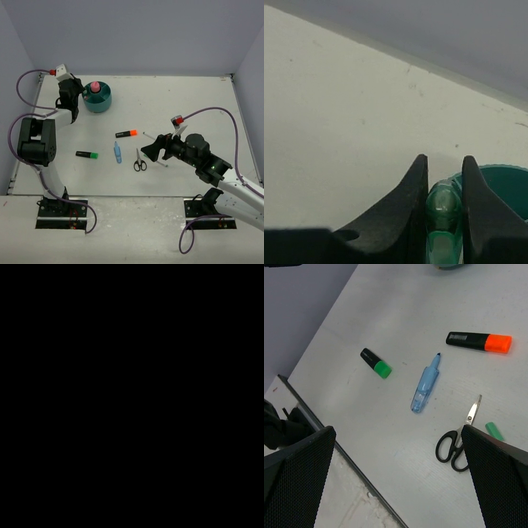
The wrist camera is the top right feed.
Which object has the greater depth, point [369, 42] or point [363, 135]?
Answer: Point [369, 42]
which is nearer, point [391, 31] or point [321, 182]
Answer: Point [321, 182]
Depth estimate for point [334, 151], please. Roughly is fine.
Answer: 32 centimeters
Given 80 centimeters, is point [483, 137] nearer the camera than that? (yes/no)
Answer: Yes
